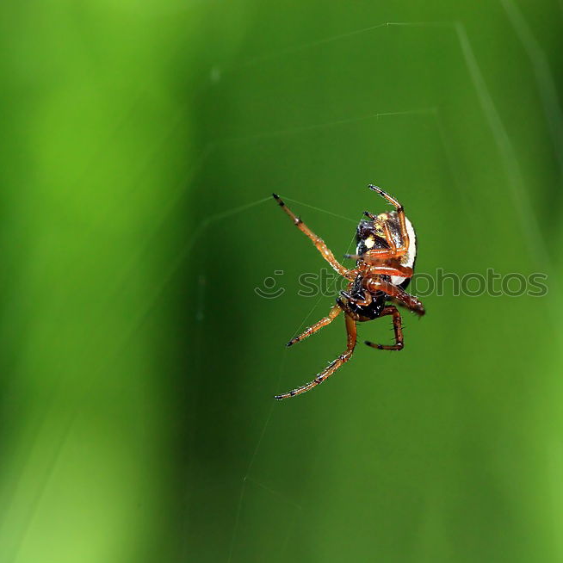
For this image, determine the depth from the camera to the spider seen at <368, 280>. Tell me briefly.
The depth of the spider seen at <368, 280> is 0.055 meters.

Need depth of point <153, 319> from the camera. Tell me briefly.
The range from the camera to point <153, 319> is 0.048 meters.

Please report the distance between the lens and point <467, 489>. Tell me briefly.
Point <467, 489> appears at a camera distance of 0.052 meters.

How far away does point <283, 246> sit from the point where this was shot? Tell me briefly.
Point <283, 246> lies at roughly 0.051 meters from the camera.

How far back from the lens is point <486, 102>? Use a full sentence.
From where the picture was taken, point <486, 102> is about 0.053 meters away.

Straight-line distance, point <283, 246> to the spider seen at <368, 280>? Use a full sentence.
The estimated distance from the spider seen at <368, 280> to point <283, 246> is 0.007 meters.

